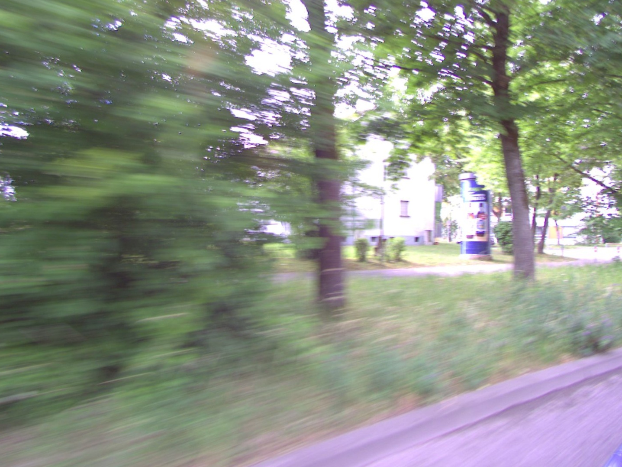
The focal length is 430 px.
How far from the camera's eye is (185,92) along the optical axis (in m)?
2.40

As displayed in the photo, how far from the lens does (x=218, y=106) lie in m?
3.02

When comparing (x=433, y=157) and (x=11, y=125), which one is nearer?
(x=11, y=125)

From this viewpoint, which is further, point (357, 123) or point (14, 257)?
point (357, 123)

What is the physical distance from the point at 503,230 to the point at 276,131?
23954 millimetres

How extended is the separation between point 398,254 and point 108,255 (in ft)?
52.2

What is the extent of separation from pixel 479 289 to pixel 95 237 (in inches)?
290

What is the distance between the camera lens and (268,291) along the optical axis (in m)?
7.59

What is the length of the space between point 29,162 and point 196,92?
3.90 ft

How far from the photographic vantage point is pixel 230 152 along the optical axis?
15.1 feet

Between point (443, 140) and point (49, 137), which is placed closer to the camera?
point (49, 137)

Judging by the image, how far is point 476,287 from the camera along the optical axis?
28.4ft

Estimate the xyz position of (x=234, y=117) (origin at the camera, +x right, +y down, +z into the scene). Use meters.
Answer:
(-0.63, -0.92, 3.52)

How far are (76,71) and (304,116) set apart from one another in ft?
5.41

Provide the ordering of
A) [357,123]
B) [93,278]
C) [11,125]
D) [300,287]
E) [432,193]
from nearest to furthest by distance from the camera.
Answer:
[11,125]
[93,278]
[357,123]
[300,287]
[432,193]

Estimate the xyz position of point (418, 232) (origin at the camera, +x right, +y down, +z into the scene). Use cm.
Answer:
(770, -6, 3116)

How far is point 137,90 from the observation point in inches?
88.8

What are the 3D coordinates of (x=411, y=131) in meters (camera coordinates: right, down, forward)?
(2.21, -2.15, 9.46)

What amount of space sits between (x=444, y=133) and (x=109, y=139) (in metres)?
11.7

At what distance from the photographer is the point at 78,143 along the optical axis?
2652 mm

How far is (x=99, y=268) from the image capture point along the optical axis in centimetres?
362

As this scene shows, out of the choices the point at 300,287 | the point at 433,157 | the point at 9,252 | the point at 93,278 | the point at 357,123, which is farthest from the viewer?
the point at 433,157

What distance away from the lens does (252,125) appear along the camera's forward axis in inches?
167
